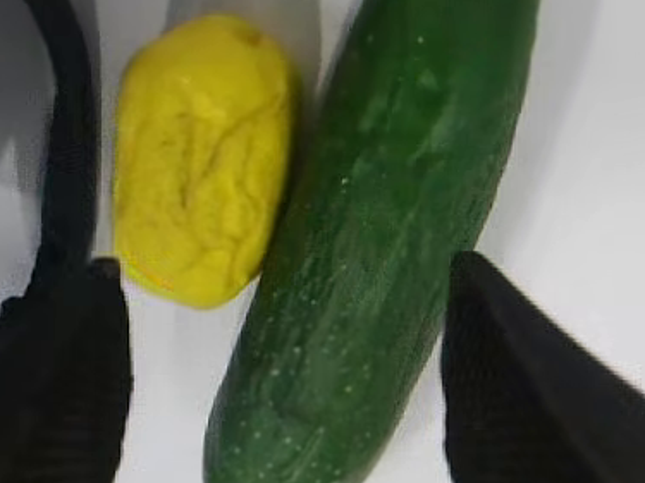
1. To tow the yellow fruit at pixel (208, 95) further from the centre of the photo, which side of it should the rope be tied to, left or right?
Left
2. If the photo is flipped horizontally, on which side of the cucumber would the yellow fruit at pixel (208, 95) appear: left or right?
Right
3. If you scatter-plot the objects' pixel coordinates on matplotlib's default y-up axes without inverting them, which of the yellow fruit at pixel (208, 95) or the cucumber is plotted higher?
The cucumber
